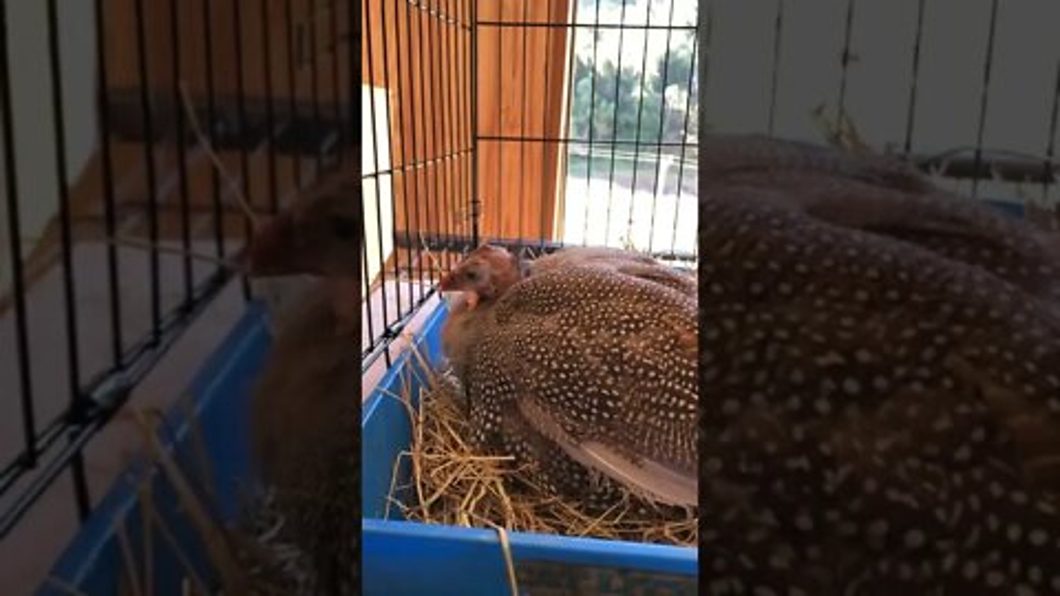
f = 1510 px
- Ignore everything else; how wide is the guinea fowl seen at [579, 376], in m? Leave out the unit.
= 0.24
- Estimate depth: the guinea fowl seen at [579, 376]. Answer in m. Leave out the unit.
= 1.61
